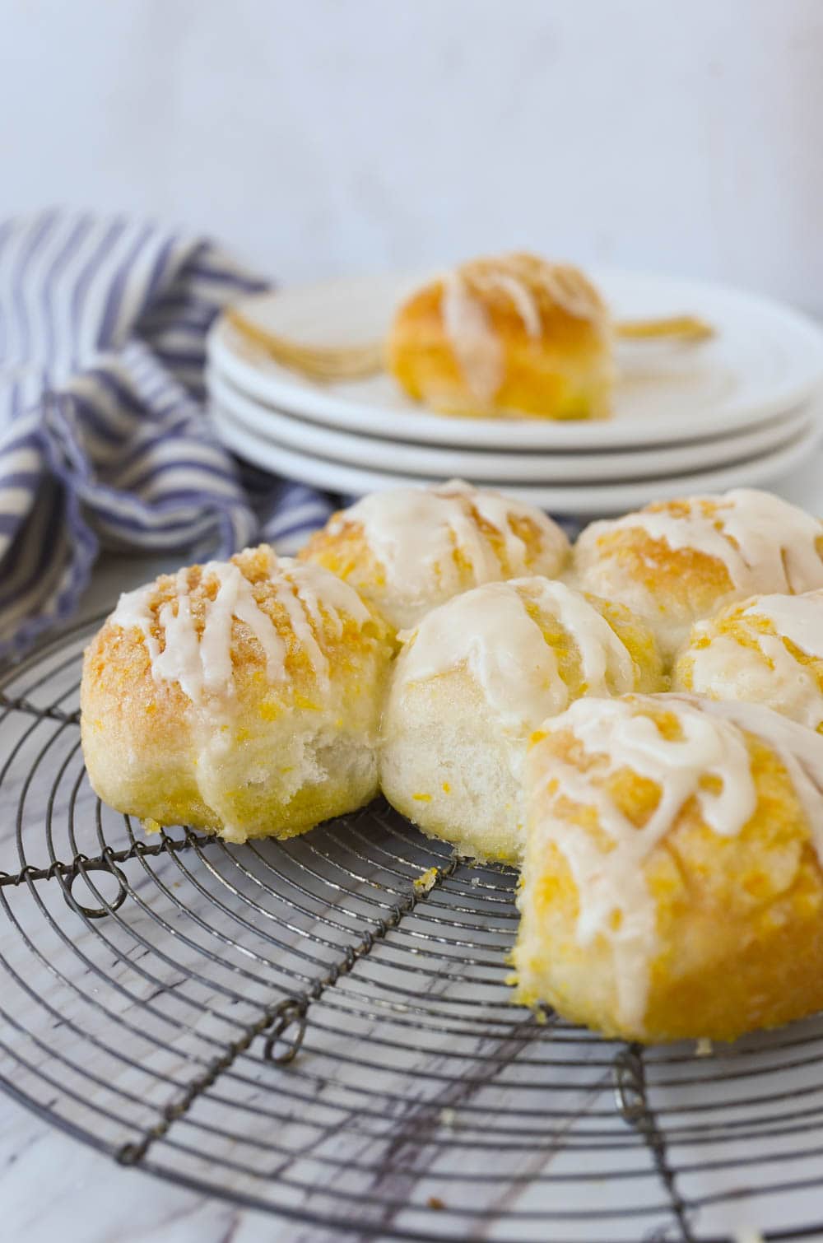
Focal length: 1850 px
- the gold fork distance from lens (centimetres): 63.6
